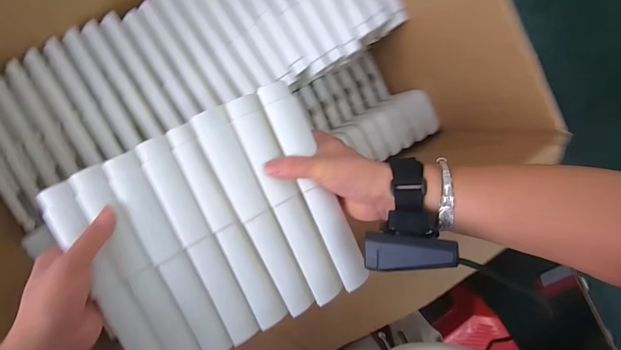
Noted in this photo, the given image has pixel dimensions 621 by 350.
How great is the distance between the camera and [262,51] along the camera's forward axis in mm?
512

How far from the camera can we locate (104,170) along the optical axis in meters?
0.289

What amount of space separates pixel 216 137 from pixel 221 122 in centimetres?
1.4

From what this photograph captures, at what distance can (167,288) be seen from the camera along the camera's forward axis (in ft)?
0.994

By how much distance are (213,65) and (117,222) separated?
0.989ft

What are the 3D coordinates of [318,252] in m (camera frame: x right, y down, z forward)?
(0.008, 0.073, 0.312)

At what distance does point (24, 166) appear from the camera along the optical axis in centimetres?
47.7

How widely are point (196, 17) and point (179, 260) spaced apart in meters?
0.365

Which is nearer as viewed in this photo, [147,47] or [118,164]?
[118,164]

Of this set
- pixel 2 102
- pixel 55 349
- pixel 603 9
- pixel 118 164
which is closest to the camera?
pixel 55 349

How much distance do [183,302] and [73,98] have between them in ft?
1.186

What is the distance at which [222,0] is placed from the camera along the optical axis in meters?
0.490

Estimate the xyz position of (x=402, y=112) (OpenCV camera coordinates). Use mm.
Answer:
(168, -114, 603)

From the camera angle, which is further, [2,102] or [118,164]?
[2,102]

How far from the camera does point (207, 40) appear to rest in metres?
0.497

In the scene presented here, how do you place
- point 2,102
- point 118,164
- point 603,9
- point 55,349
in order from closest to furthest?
point 55,349 < point 118,164 < point 2,102 < point 603,9

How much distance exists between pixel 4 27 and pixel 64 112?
4.59 inches

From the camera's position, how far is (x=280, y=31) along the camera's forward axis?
1.669 ft

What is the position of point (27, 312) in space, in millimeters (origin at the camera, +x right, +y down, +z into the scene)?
(-212, 103, 248)

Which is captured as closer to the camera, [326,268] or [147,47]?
[326,268]

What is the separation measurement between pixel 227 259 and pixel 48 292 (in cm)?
13.2

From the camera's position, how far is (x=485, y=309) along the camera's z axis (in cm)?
86.5

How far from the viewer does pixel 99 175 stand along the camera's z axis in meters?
0.289
